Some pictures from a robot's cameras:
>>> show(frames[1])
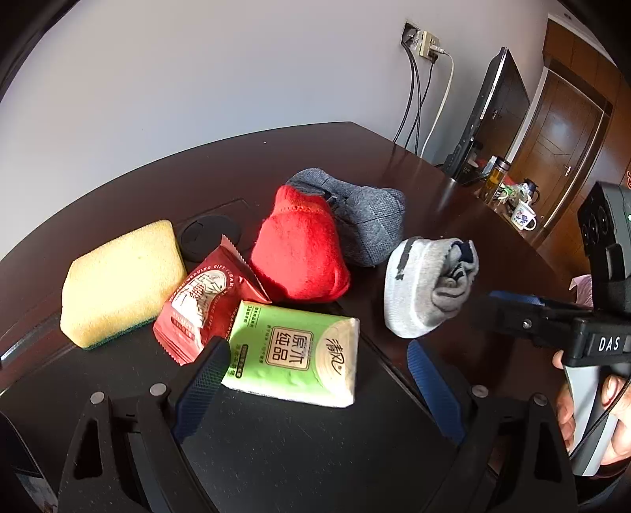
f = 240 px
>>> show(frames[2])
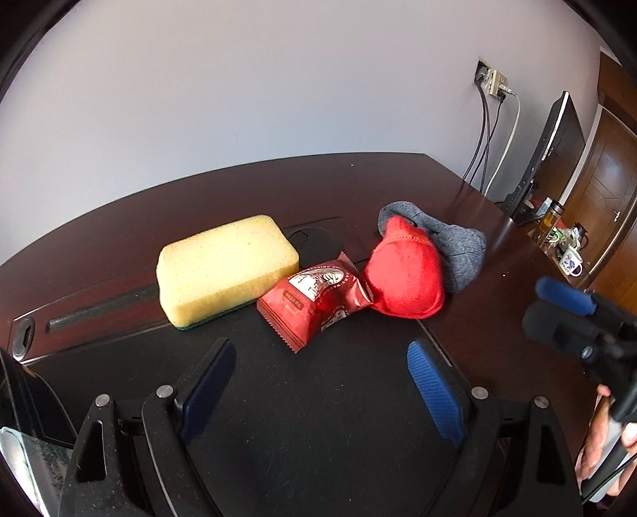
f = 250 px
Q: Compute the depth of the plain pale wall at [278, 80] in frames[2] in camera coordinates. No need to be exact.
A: 26cm.
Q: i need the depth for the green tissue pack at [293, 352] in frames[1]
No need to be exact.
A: 11cm.
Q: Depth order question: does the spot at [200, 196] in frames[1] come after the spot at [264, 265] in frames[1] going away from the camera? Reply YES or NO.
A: YES
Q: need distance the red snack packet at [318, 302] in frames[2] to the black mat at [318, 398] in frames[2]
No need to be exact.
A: Somewhere around 6cm.
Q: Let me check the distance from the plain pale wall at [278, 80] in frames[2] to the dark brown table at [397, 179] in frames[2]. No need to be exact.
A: ~24cm
